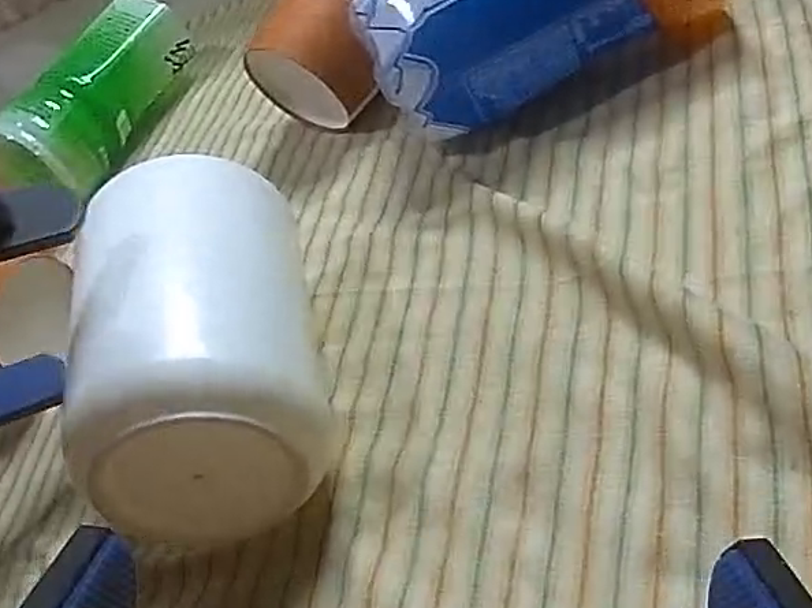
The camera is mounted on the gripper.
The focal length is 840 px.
A vertical partition drawn in the image halfway between the white cup @ <198, 428> and the green canister splits the picture in two. Which part holds the green canister: left or right?
A) right
B) left
B

Going sideways from the right border of the picture to the green canister, would the path cross the orange cup @ <305, 58>'s horizontal position?
A) yes
B) no
A

Would the white cup @ <198, 428> need a longer hook than the orange cup @ <305, 58> to pull it in to the camera?
A) yes
B) no
B

In a y-up frame laid over the photo, is the y component of the offset vector from the white cup @ <198, 428> toward the green canister negative or positive?
A) positive
B) negative
A

